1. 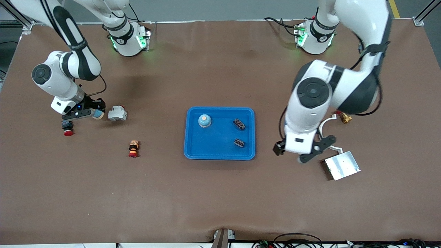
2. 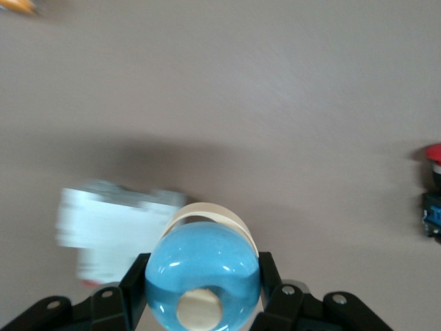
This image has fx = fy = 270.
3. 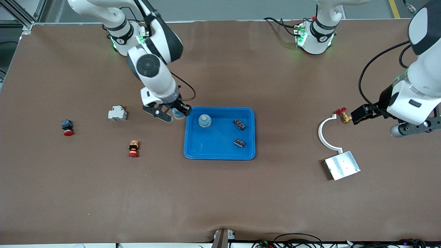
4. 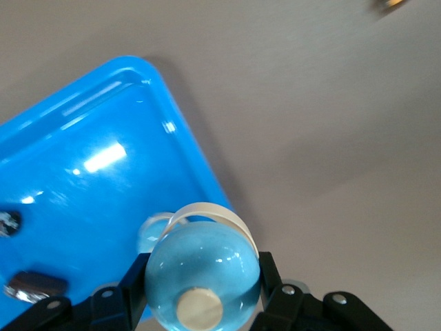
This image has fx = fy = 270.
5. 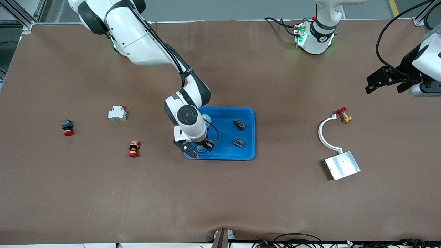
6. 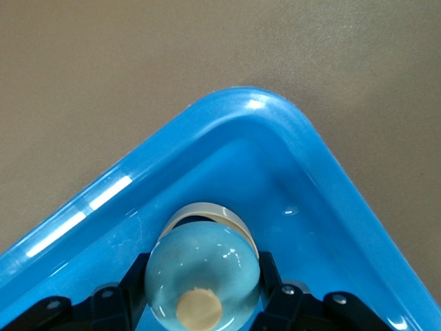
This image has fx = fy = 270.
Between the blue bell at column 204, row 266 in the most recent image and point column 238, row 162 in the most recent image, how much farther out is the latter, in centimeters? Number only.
3.5
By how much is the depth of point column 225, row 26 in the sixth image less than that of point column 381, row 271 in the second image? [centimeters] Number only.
8.2
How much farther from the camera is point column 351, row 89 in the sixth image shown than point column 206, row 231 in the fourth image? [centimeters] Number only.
2.4
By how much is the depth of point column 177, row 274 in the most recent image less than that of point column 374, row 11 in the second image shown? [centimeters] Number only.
7.8
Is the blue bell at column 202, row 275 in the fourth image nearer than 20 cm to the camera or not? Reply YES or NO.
YES
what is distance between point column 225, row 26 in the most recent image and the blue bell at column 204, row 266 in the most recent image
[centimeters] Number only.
12.3
